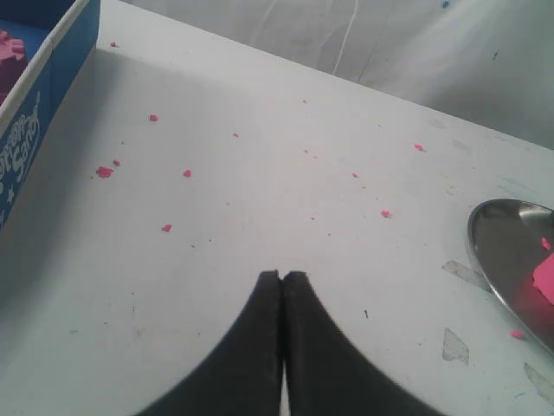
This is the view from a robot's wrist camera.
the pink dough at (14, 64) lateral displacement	Left by 23.9 centimeters.
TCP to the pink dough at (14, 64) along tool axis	30.4 centimeters.
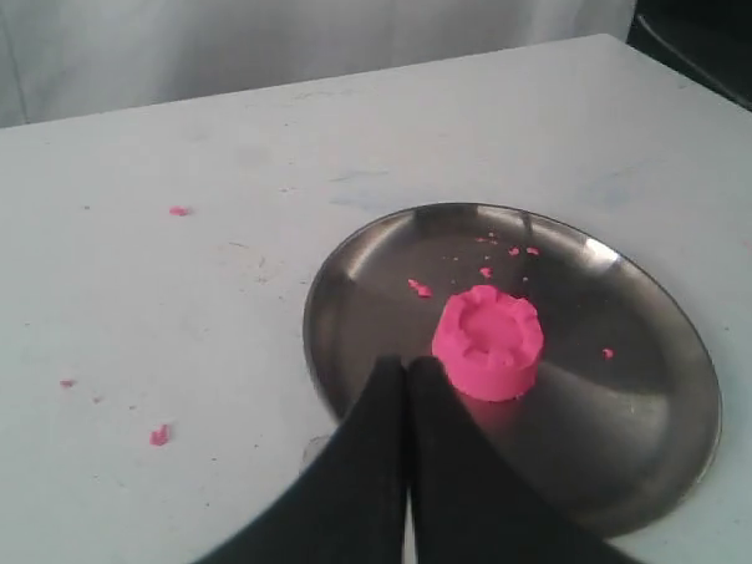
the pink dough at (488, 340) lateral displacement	Right by 5.2 centimeters.
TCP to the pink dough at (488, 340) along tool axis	21.3 centimeters.
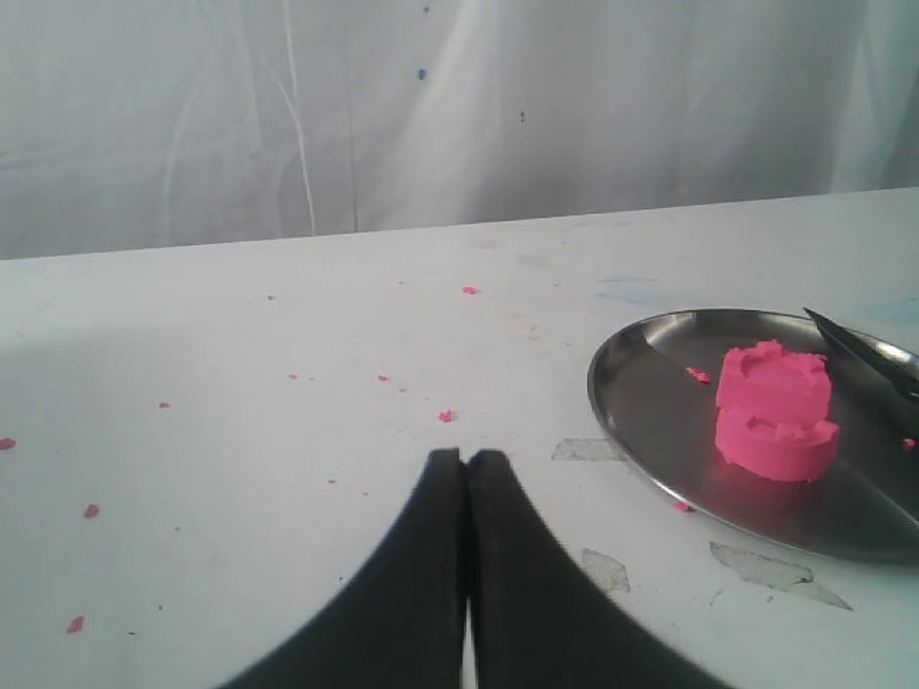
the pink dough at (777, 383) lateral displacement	Right by 18.6 centimeters.
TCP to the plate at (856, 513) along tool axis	21.4 centimeters.
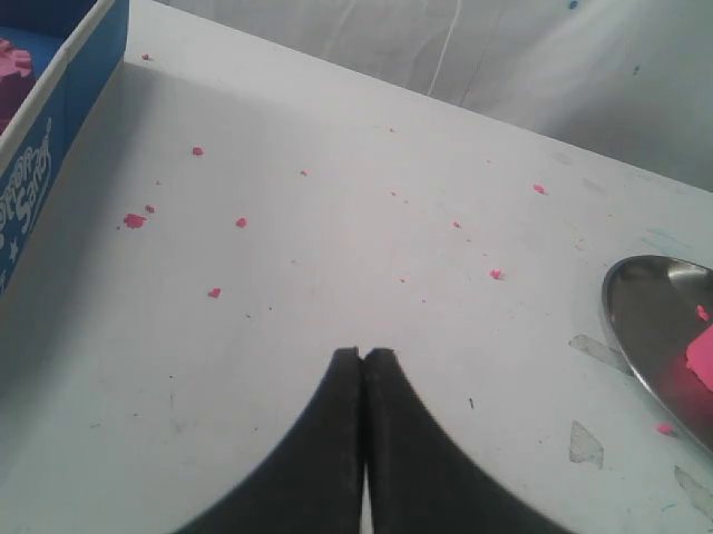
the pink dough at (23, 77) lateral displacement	Left by 23.7 centimeters.
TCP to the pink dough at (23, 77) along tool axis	30.8 centimeters.
